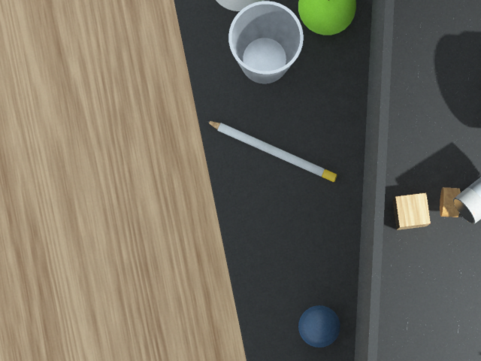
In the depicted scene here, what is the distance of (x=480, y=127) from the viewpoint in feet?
5.205

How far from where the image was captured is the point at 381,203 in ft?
4.620

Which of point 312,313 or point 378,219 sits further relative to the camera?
point 312,313

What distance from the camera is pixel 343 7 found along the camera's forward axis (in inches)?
61.16

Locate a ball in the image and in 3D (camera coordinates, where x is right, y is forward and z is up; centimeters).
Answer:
(319,326), at (7.9, 152.0, -14.8)

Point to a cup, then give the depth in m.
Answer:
(265, 40), 1.598 m

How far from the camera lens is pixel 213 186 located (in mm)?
1582

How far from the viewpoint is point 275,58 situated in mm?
1595

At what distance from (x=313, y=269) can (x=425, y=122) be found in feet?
0.641

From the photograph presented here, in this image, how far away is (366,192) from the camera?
153.0 cm

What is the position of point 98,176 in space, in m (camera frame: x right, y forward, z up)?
(-0.231, 2.448, 0.007)

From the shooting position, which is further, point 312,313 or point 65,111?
point 65,111

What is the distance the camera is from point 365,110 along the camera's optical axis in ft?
5.223

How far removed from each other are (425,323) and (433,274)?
2.00 inches

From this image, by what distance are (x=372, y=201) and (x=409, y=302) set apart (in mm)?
167

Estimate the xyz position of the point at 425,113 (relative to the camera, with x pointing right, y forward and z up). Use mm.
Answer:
(196, 1589, 71)

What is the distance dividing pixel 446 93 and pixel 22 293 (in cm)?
104.6

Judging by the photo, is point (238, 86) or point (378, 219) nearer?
point (378, 219)

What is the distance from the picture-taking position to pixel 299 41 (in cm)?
149.6
